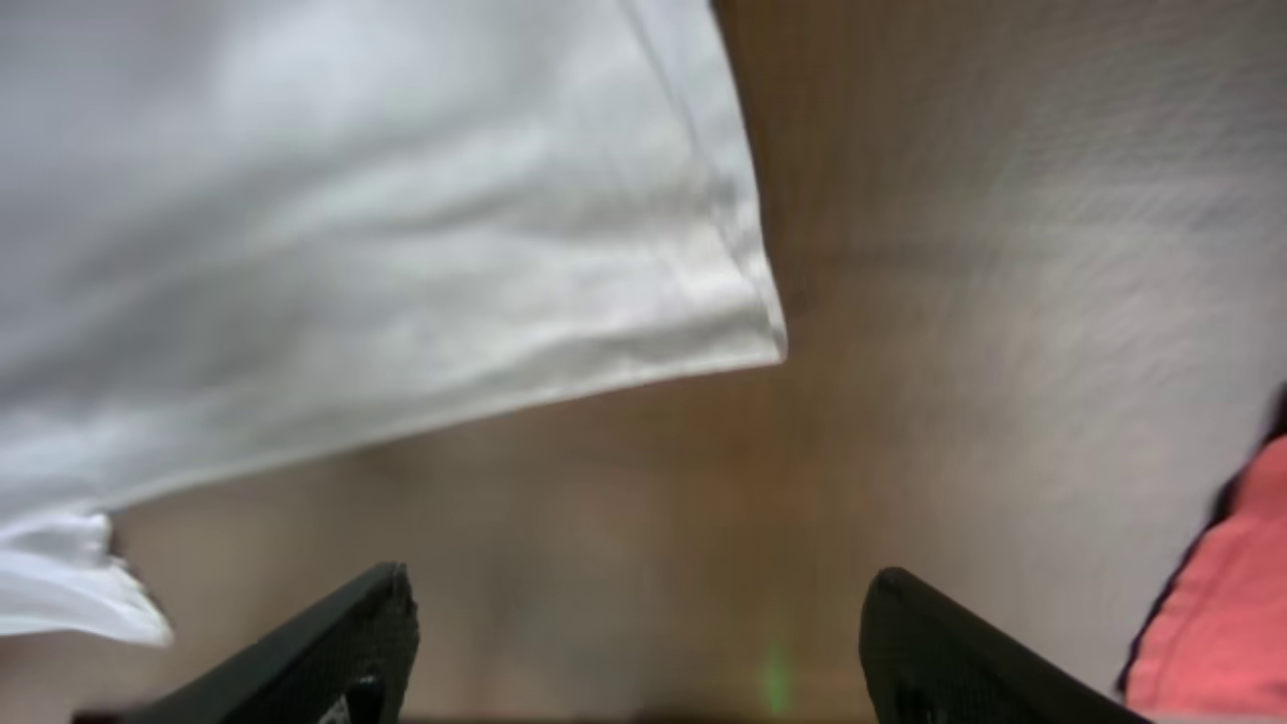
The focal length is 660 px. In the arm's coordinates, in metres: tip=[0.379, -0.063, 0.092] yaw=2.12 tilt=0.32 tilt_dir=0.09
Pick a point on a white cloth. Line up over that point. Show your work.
White cloth: pixel (383, 214)
Going straight down, the gripper lands at: (697, 239)
Error right in the picture ≈ -0.089 m
Error up in the picture ≈ -0.001 m
Picture right, in the arm's axes = (cos(yaw), sin(yaw)) = (cos(2.12), sin(2.12)) = (-0.522, 0.853)
Picture up, in the arm's axes = (-sin(yaw), cos(yaw)) = (-0.853, -0.522)
Move = error right · picture right + error up · picture up = -0.089 · (-0.522, 0.853) + (-0.001) · (-0.853, -0.522) = (0.047, -0.075) m
Goal = tip + move = (0.379, -0.063) + (0.047, -0.075) = (0.426, -0.138) m
Length of the move = √(0.047² + (-0.075)²) = 0.089 m
Lined up before the move (within 0.02 m)? 0.089 ≥ 0.02, so no
